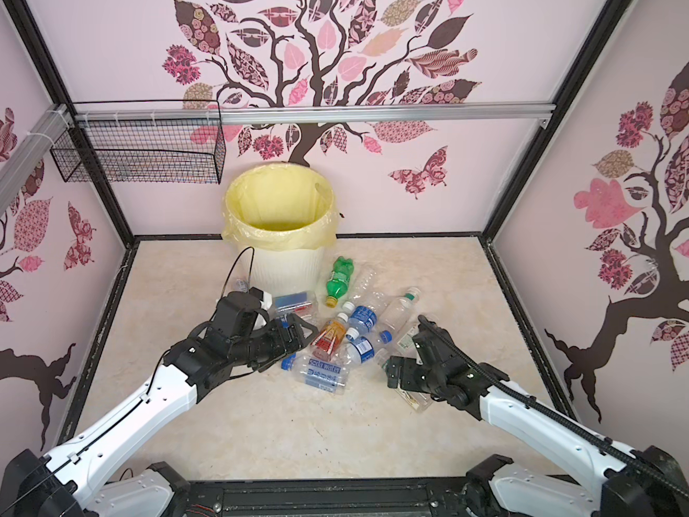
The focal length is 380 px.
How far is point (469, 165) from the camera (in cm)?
111.6
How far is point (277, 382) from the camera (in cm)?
92.3
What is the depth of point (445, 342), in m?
0.64
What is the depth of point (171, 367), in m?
0.53
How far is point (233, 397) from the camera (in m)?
0.90
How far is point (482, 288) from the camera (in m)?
1.11
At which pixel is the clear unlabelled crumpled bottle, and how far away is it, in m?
(364, 286), 1.047 m
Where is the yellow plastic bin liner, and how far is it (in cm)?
(270, 207), 107.9 cm
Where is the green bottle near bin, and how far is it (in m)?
(342, 269), 1.093 m
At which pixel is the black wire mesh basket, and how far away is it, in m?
(71, 170), 0.900 m
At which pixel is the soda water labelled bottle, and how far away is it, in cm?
(324, 375), 87.4 cm
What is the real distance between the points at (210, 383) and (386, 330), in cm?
55.7
